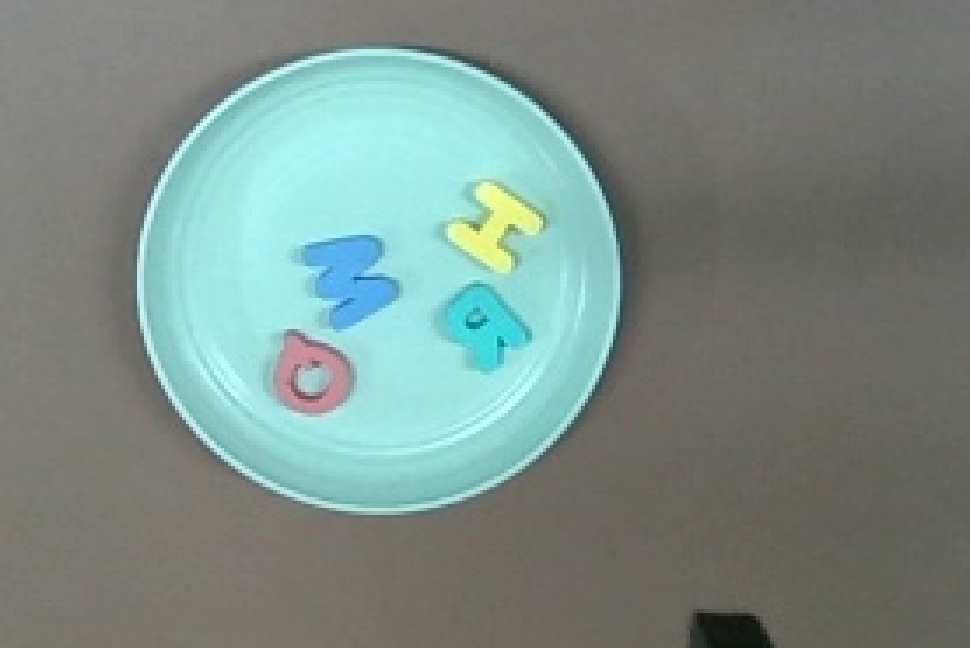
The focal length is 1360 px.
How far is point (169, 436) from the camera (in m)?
0.600
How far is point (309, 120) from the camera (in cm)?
56.8
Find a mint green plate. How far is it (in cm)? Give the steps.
Location: (344, 145)
Edge pixels: (138, 281), (618, 281)
Apparent size = 618 - 138 = 480 px
Actual size ≈ 19.9 cm
Depth = focal length × actual size / apparent size = 1360 × 19.9 / 480 = 56.4 cm
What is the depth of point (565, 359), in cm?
57.7
